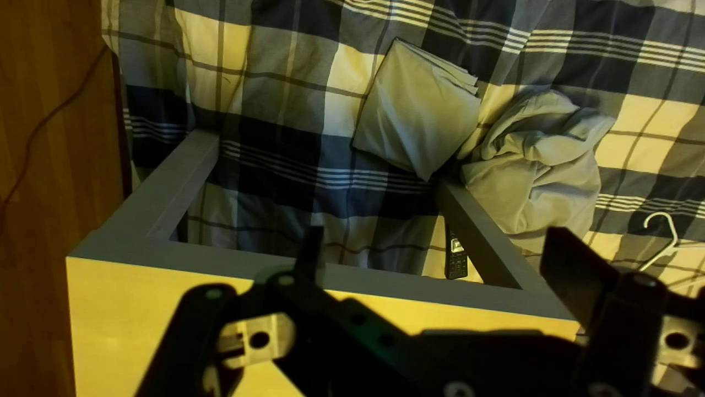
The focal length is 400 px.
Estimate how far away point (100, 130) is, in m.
1.410
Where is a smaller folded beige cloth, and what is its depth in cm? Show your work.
Pixel: (421, 110)
Edge pixels: (394, 165), (445, 61)
Apparent size = sqrt((445 - 394)^2 + (165 - 61)^2) = 116 px
Actual size: about 20.1 cm
Distance = focal length * actual size / apparent size = 400 * 20.1 / 116 = 69.3 cm
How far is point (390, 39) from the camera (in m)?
0.679
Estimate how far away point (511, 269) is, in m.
0.558
